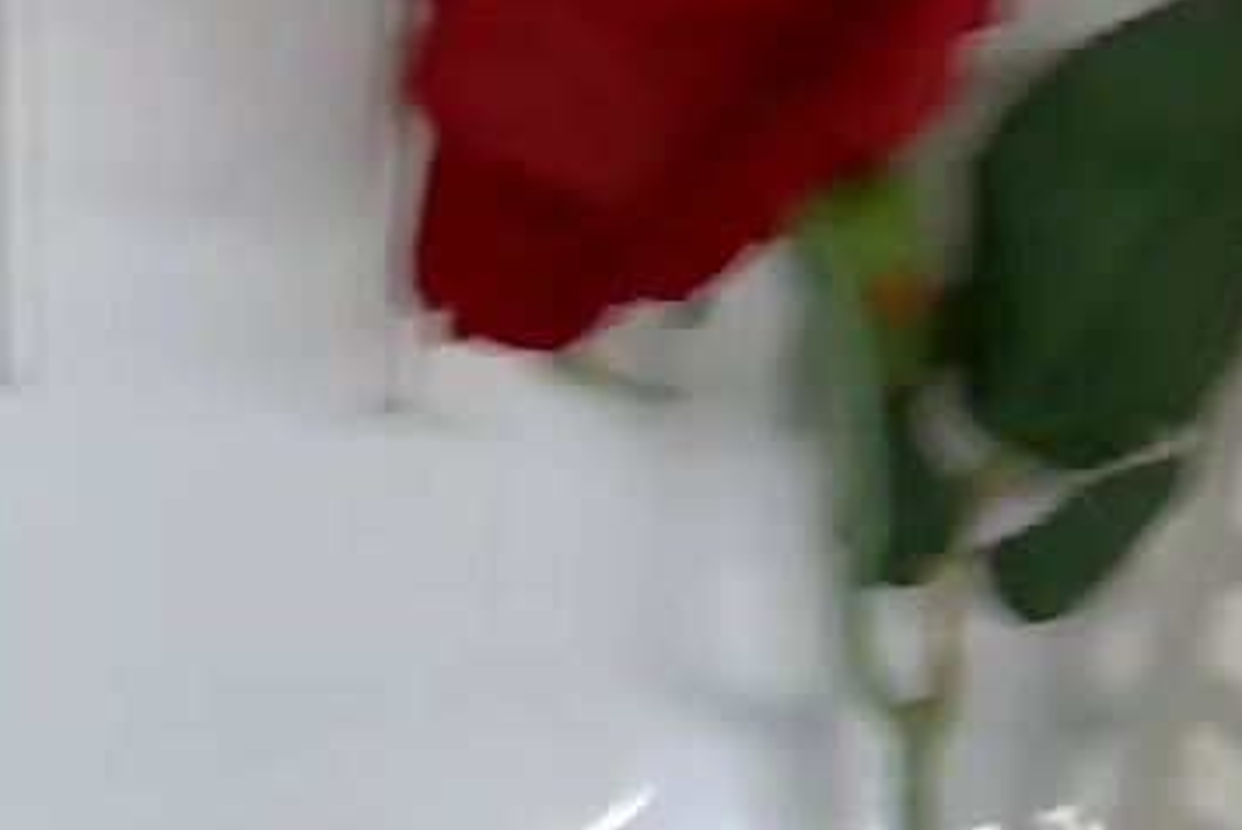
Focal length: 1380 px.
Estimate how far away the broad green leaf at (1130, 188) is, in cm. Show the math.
True size ≈ 6.8 cm
Opposite edges: (1079, 465), (1164, 7)
Size in pixels = √((1164 - 1079)² + (465 - 7)²) = 466 px
Distance = focal length · true size / size in pixels = 1380 · 6.8 / 466 = 20.1 cm
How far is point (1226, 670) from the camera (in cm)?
24.0
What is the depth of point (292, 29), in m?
0.174
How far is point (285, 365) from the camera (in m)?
0.185
